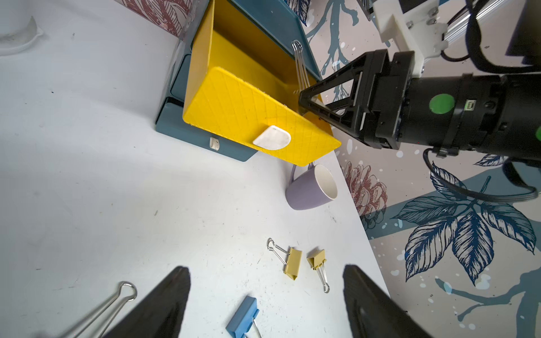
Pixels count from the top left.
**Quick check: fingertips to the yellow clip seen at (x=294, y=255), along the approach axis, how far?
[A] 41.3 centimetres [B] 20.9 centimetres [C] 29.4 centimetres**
B

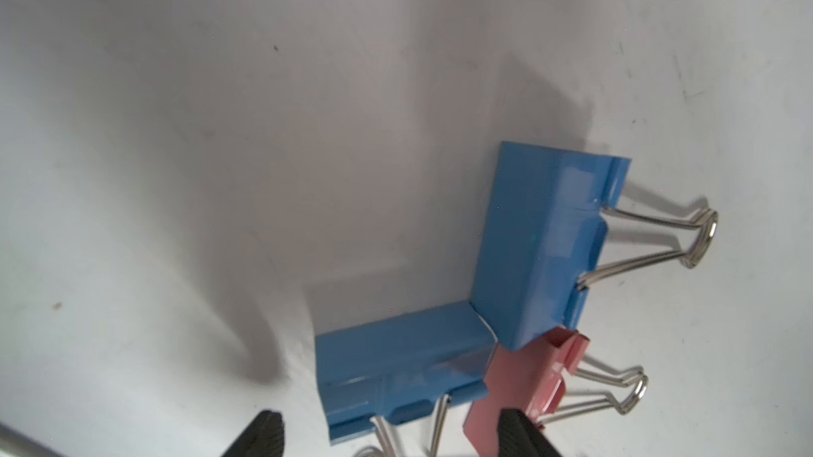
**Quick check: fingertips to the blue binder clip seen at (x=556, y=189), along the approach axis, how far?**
1.5 centimetres

